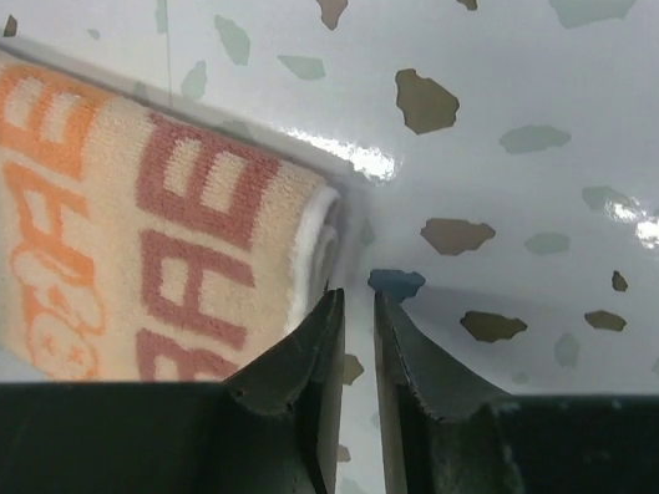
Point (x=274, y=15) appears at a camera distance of 139 mm.
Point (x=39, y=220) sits 188 mm from the camera.
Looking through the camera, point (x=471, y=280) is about 144 mm away.
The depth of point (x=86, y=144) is 162 mm.
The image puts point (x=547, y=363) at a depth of 143 mm.
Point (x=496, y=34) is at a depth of 117 mm.
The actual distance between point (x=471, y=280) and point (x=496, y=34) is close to 68 mm.
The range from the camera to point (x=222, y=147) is 147 mm.
